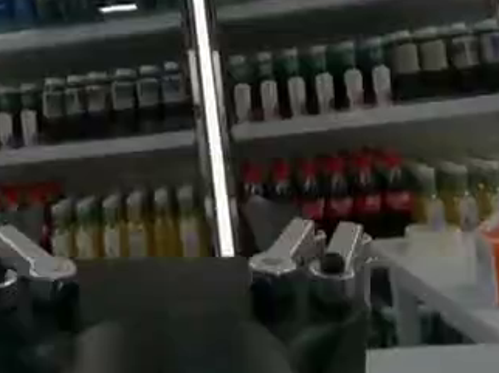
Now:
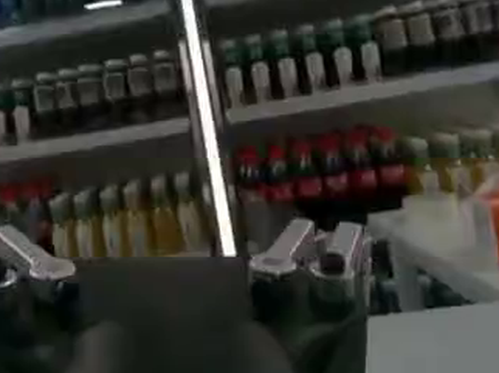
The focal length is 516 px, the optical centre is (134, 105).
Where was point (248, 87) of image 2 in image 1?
[256, 104]
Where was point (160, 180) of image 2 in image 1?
[163, 192]
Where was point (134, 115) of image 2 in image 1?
[140, 125]
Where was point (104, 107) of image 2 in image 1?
[111, 116]
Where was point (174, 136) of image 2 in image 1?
[179, 149]
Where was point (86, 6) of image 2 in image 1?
[100, 13]
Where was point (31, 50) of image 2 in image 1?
[42, 54]
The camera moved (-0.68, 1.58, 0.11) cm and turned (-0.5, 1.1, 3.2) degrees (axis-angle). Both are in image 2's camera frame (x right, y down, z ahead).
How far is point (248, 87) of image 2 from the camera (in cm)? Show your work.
Same point in image 1: (256, 104)
Lens distortion: small
Without the rotation = (256, 104) rotated by (0.5, -1.1, -3.2) degrees = (245, 93)
Shift in y = 93 − 87 = 6 px, too small to triangulate
Depth by eye ≈ 143.0 cm
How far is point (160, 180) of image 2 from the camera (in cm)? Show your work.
Same point in image 1: (163, 192)
Lens distortion: small
Without the rotation = (163, 192) rotated by (0.5, -1.1, -3.2) degrees = (158, 186)
Shift in y = 186 − 180 = 6 px, too small to triangulate
Depth by eye ≈ 145.1 cm
